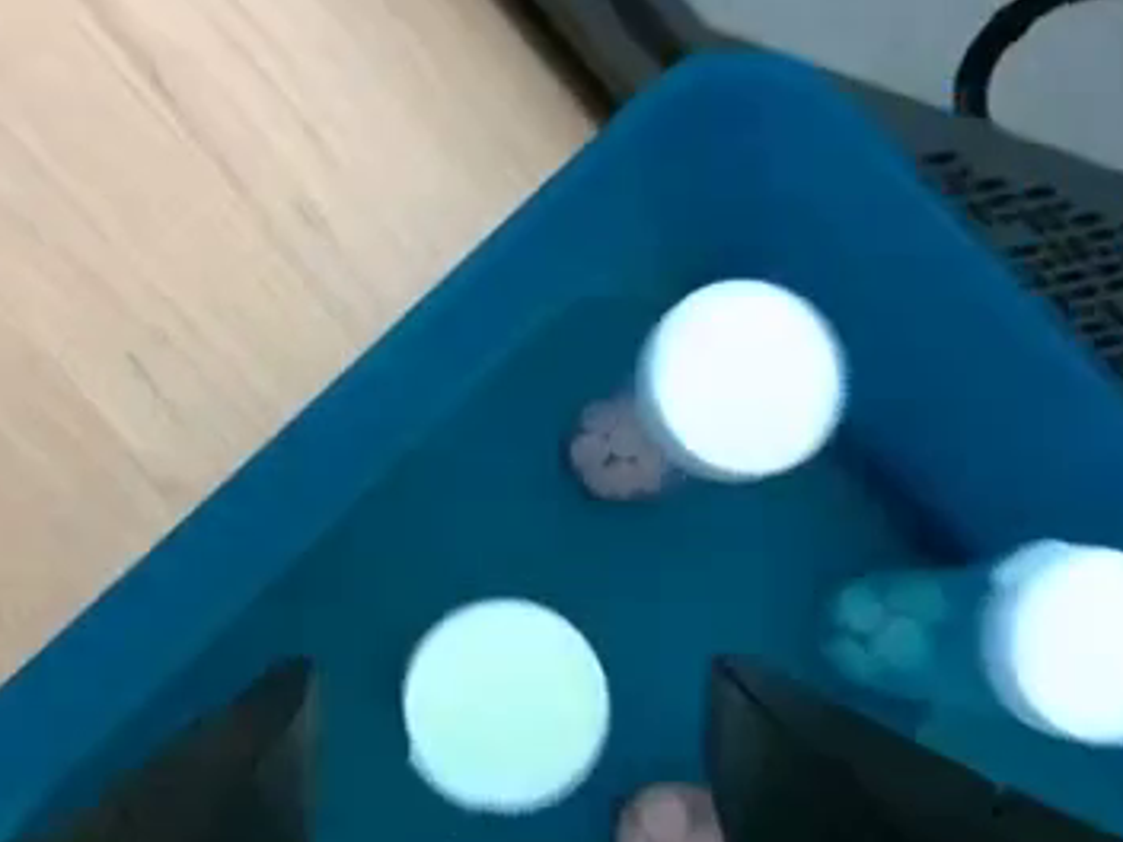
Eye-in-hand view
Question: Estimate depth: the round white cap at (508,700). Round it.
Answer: Estimated at 13 cm.

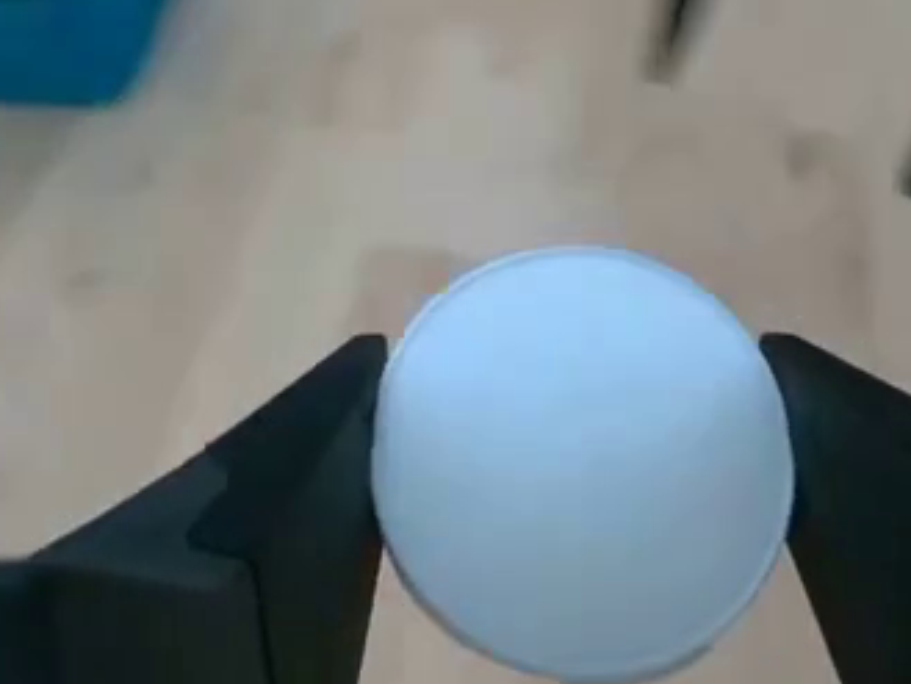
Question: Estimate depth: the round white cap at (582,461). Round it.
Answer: Estimated at 9 cm.

